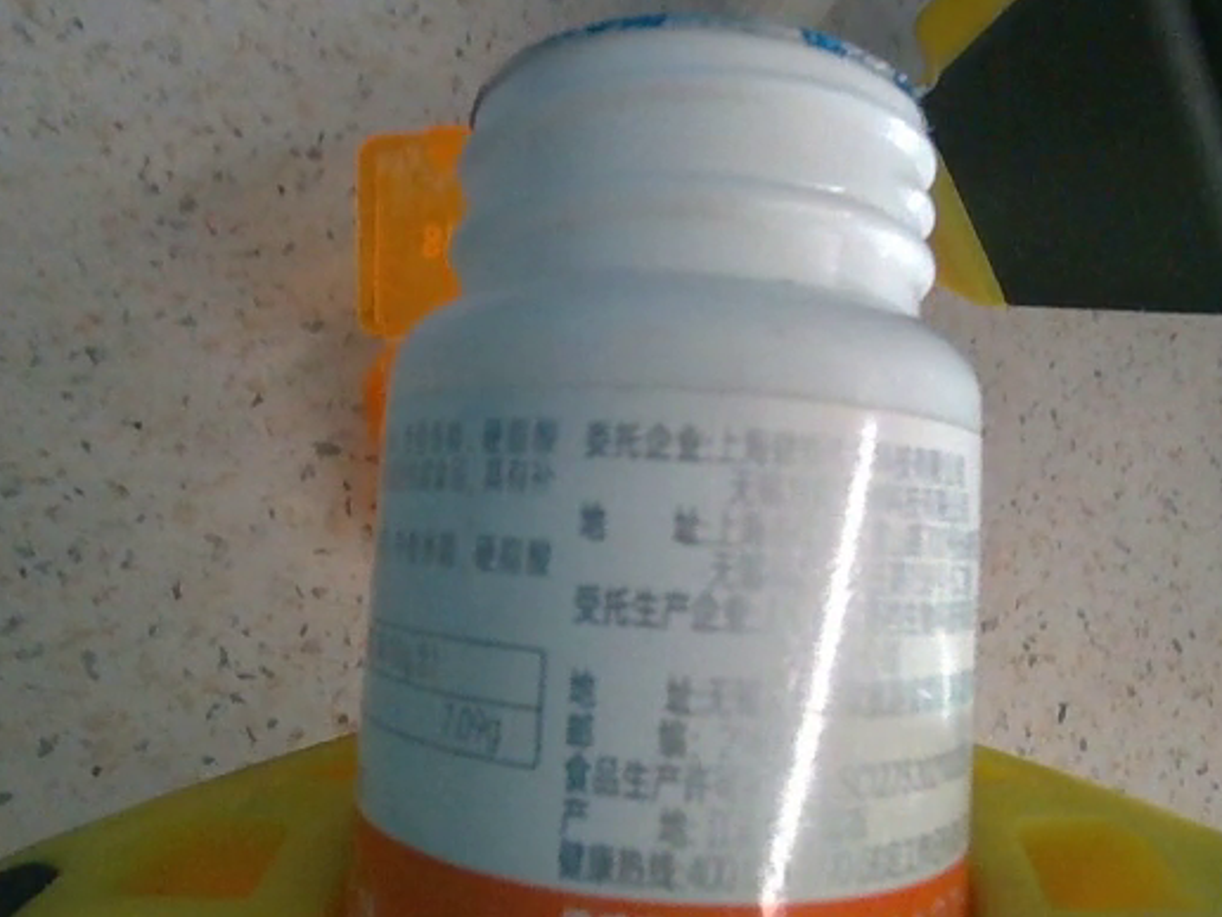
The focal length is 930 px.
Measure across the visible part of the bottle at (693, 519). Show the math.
Real size ≈ 4.2 cm
Endpoints: (385, 506), (976, 531)
Size in the image = √((976 − 385)² + (531 − 506)²) = 592 px
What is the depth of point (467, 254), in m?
0.07
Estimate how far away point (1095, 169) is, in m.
0.13
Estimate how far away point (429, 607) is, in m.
0.06
